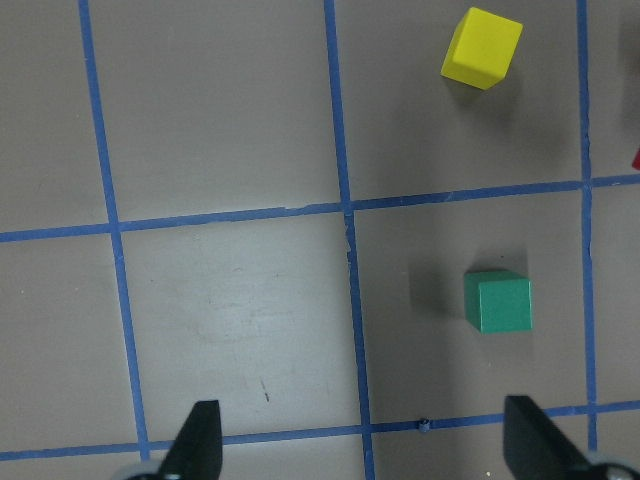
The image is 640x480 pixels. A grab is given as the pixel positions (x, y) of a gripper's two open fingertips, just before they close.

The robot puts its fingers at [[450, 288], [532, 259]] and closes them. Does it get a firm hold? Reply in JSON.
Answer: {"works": true}

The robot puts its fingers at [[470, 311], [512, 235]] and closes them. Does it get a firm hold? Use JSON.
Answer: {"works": false, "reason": "finger_hits_object"}

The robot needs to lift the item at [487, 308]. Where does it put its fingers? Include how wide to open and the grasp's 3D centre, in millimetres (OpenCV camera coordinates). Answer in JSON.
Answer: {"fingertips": [[455, 278], [534, 316]], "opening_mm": 88, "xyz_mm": [163, 58, 458]}

